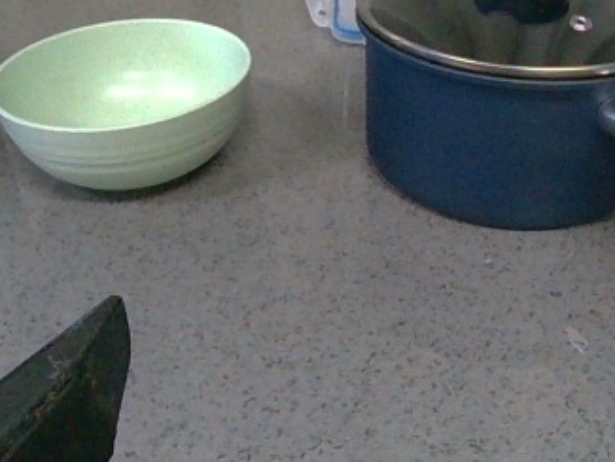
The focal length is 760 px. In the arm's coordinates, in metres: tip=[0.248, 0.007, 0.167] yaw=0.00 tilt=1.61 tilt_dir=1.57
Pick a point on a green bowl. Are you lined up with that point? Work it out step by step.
Green bowl: at (120, 105)
Going straight down, the gripper lands: below the image
Gap right in the image ≈ -0.157 m
Gap up in the image ≈ 0.335 m
Image right, in the arm's axes = (cos(yaw), sin(yaw)) = (cos(0.00), sin(0.00)) = (1.000, 0.000)
Image up, in the arm's axes = (-sin(yaw), cos(yaw)) = (0.000, 1.000)
Move = gap right × image right + gap up × image up = -0.157 × (1.000, 0.000) + 0.335 × (0.000, 1.000) = (-0.157, 0.335) m
New position = tip + move = (0.248, 0.007) + (-0.157, 0.335) = (0.091, 0.342) m
Distance to move = √((-0.157)² + 0.335²) = 0.370 m
Lined up (within 0.02 m)? 0.370 ≥ 0.02, so no
